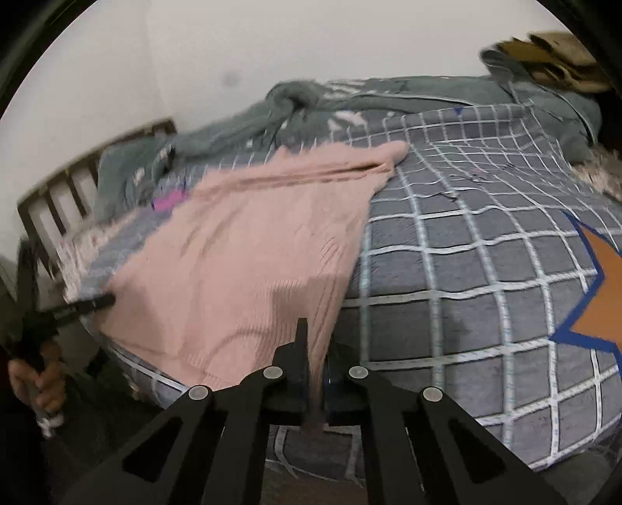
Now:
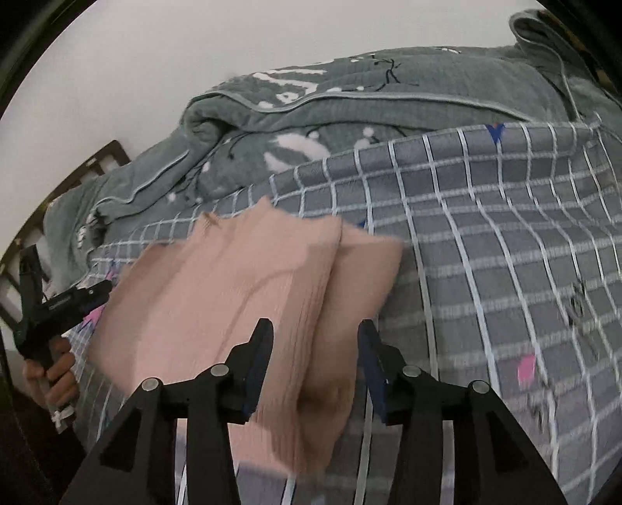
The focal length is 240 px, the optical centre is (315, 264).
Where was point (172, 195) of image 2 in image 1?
[250, 141]
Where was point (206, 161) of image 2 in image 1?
[284, 121]
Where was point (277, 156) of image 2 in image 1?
[335, 122]
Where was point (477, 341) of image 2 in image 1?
[448, 165]
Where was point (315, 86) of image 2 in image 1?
[357, 91]
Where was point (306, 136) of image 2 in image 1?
[354, 113]
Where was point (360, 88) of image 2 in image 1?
[386, 92]
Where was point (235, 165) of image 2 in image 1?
[306, 125]
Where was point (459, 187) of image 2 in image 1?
[440, 139]
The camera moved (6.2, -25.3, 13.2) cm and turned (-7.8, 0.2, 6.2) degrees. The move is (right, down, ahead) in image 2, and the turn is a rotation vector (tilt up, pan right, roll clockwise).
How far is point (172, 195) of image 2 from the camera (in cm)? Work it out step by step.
In image 1: (250, 141)
Lens distortion: too large to triangulate
Depth by eye ≈ 39.7 cm
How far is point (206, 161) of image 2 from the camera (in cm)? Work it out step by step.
In image 1: (284, 121)
Lens distortion: too large to triangulate
Depth by eye ≈ 35.7 cm
